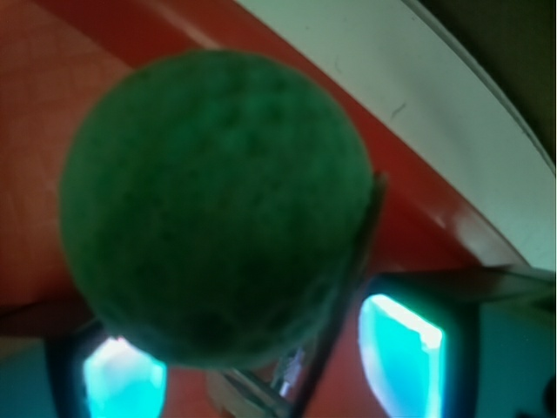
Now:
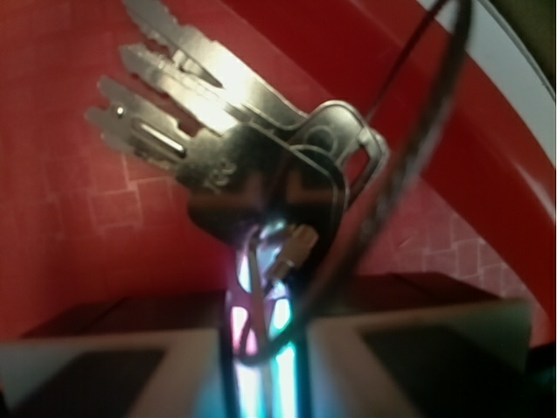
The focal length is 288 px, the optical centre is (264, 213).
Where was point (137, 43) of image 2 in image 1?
moved
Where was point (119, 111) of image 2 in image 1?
moved
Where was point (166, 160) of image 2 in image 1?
moved
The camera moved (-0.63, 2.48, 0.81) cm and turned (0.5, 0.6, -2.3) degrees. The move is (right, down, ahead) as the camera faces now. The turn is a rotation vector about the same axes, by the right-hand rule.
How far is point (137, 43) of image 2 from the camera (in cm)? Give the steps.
In image 1: it moved, so can't triangulate
Depth ~ 5.0 cm
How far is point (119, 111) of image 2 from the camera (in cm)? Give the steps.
In image 1: it moved, so can't triangulate
Depth ~ 5.1 cm
